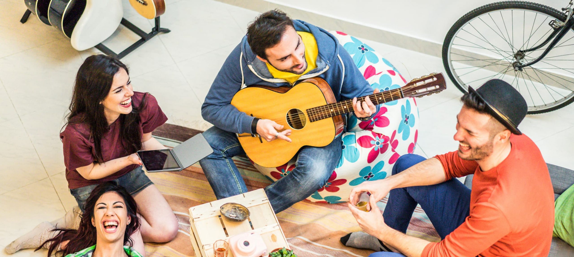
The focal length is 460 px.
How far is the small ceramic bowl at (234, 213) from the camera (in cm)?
194.2
